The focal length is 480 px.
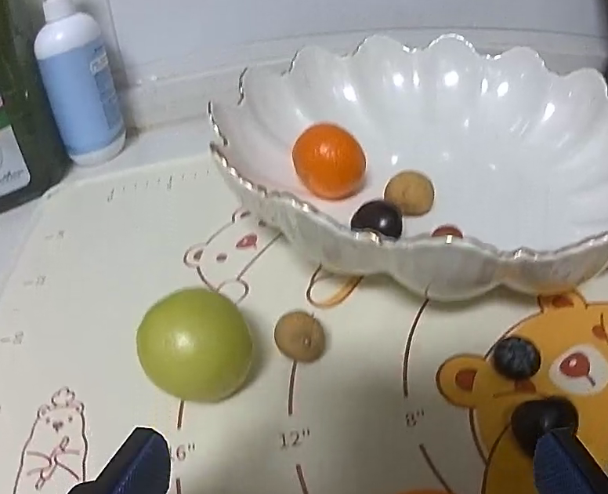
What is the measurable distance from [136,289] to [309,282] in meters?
0.100

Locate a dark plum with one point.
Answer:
[546, 419]

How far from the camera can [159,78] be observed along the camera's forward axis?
1.420ft

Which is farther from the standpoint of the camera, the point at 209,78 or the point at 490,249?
the point at 209,78

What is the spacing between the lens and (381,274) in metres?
0.252

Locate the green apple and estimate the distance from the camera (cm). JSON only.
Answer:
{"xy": [195, 345], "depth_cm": 17.8}

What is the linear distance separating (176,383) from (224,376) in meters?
0.019

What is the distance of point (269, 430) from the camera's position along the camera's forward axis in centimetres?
18.8

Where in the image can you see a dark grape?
(378, 219)

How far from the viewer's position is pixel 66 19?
0.330 m

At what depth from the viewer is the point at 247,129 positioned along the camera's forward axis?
0.302 m

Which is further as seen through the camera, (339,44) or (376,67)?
(339,44)

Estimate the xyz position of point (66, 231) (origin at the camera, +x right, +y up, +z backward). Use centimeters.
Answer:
(-17.5, 1.5, -32.4)

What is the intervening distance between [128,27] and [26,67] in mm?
110

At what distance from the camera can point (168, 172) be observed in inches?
14.54

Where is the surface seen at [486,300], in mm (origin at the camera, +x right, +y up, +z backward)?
(92, -26, -231)

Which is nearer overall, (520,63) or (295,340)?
(295,340)

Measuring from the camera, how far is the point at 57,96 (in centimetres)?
35.6

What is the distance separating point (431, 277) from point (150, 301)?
15.5cm

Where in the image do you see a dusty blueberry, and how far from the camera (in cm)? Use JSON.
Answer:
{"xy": [516, 357], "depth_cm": 18.6}

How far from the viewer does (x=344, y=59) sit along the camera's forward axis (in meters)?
0.366

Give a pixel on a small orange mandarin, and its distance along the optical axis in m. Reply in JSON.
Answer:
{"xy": [328, 161], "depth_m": 0.274}

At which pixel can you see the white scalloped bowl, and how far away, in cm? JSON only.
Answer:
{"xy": [515, 136], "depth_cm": 33.7}
